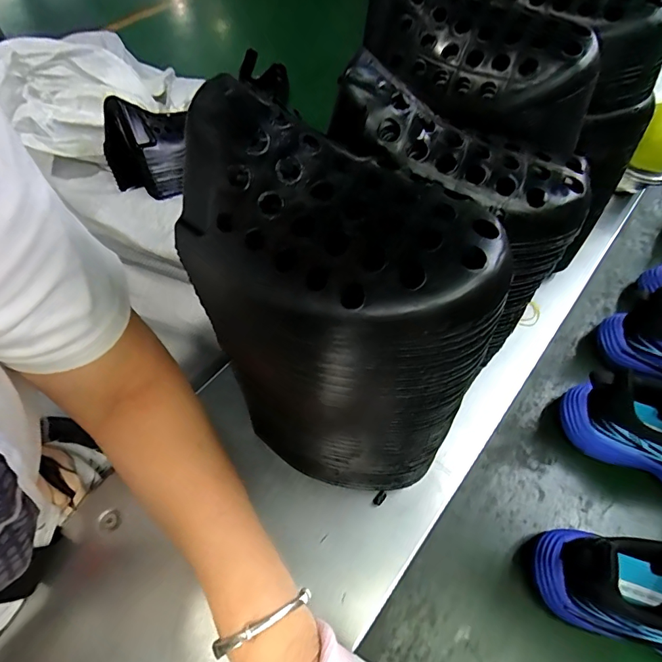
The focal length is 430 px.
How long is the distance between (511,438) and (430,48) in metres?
0.344

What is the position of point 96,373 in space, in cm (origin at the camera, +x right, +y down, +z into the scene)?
(-14.9, 2.7, 27.2)

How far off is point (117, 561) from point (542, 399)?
435 millimetres

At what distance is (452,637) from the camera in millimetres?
339

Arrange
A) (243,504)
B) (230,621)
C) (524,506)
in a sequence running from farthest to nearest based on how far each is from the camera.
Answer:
(524,506) → (243,504) → (230,621)

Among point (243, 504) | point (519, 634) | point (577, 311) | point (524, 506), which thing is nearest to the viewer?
point (243, 504)

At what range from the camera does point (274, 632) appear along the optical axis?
0.811 ft

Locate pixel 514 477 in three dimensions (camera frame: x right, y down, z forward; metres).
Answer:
(0.173, 0.138, 0.404)

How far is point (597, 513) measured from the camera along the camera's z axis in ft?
1.285

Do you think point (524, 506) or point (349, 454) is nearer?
point (349, 454)

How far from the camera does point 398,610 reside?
0.345m

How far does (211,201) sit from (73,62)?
552 millimetres

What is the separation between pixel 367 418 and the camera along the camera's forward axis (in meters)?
0.236

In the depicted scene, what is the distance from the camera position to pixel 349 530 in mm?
358

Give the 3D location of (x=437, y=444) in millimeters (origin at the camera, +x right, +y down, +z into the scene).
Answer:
(71, 76, 286)

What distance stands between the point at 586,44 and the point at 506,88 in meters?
0.046

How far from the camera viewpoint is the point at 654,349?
0.428 metres

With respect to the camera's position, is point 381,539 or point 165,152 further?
point 165,152

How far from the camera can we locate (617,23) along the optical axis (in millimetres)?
294

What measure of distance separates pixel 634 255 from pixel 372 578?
0.517 meters

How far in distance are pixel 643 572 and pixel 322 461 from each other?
27.4cm

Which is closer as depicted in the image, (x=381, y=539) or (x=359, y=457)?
(x=359, y=457)

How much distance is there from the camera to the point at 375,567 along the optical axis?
1.155 feet
